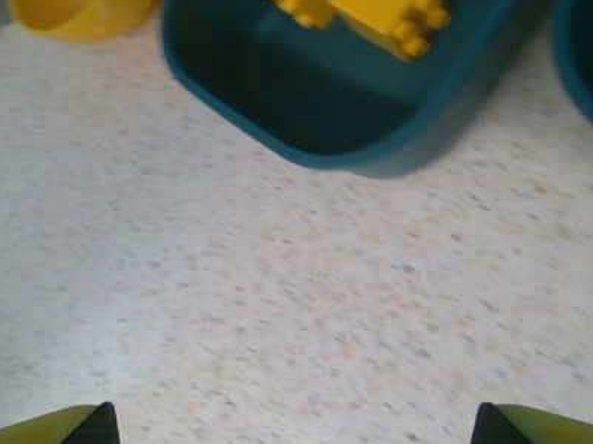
how about the surface at x=309, y=431, is it farther than 40 centimetres from the camera -> No.
Please report the distance between the lens and the surface at x=85, y=247. (Unit: centimeters) No need to be exact. Say it as you would aloud. -> Thirty-eight centimetres.
How far is the surface at x=85, y=247 from the surface at x=421, y=47 (centimeters)? No need to be exact. Say it as you would aloud. -> Twenty-four centimetres.
